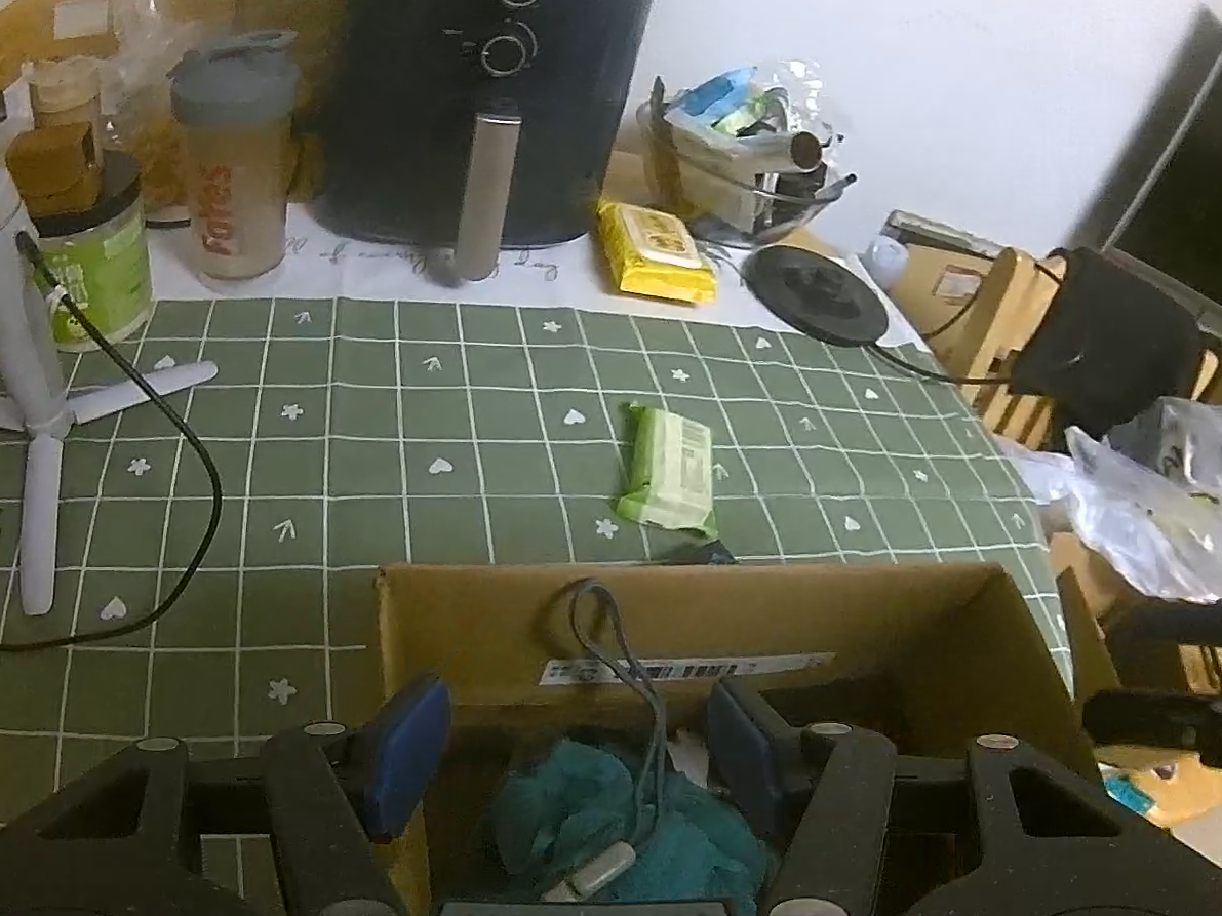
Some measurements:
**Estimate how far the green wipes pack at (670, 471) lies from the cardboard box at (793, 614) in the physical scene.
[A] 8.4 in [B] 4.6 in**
A

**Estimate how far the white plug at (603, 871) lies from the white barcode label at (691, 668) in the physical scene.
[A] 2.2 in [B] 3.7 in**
B

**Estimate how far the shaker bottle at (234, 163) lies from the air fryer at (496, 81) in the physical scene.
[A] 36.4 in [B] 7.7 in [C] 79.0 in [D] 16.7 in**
B

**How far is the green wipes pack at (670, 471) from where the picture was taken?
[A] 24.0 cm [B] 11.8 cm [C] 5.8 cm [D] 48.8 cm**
D

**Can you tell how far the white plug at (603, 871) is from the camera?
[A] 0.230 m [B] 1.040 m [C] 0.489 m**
A

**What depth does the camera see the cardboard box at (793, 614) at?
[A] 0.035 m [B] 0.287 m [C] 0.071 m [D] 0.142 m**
B

